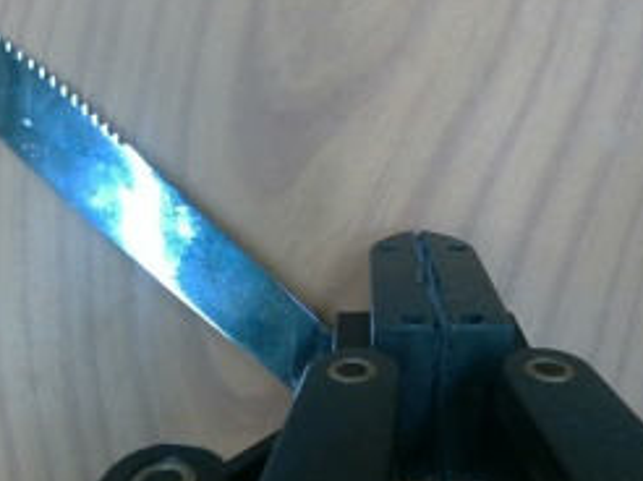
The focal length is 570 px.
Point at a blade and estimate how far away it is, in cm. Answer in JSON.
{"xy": [3, 87], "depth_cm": 10.5}
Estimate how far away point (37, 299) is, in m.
0.109
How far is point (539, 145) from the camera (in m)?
0.109
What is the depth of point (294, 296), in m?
0.110
